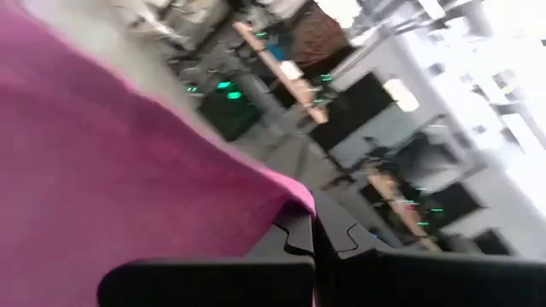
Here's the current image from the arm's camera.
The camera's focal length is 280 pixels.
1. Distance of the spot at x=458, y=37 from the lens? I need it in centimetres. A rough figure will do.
344 centimetres.
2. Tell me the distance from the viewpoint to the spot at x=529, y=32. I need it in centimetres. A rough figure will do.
292 centimetres.
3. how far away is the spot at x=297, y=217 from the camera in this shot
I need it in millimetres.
78 millimetres.
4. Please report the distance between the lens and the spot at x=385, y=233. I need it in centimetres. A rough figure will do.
299 centimetres.
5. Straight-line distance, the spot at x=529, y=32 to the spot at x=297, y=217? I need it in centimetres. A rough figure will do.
414 centimetres.
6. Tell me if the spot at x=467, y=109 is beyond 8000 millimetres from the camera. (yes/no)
No.
